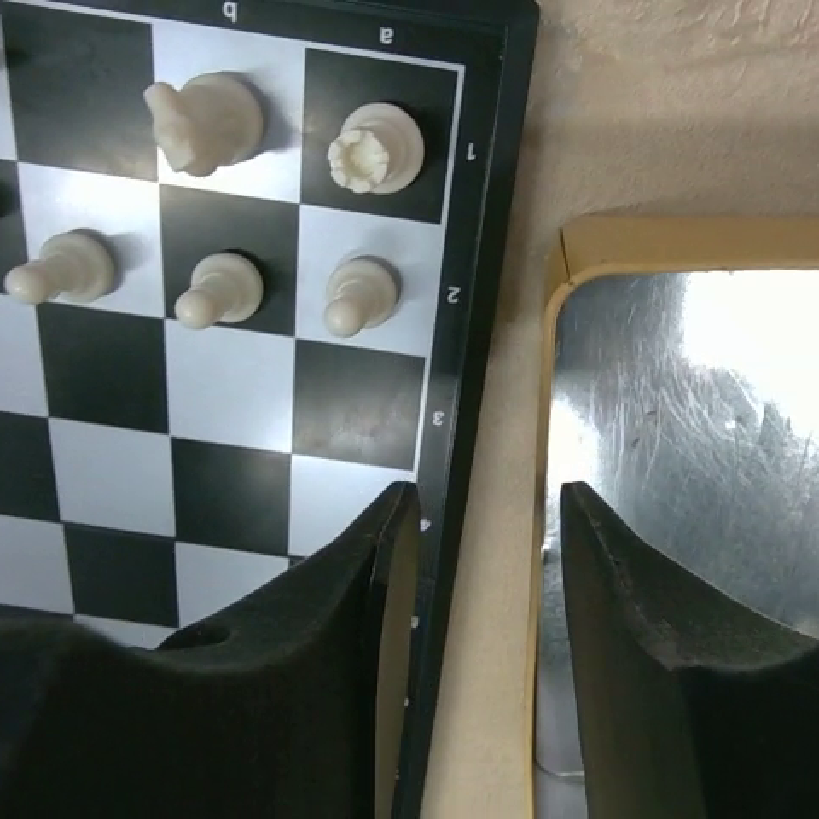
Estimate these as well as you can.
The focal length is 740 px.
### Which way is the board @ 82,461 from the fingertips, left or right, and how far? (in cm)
10.7 left

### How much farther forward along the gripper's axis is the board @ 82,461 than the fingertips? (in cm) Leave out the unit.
3.1

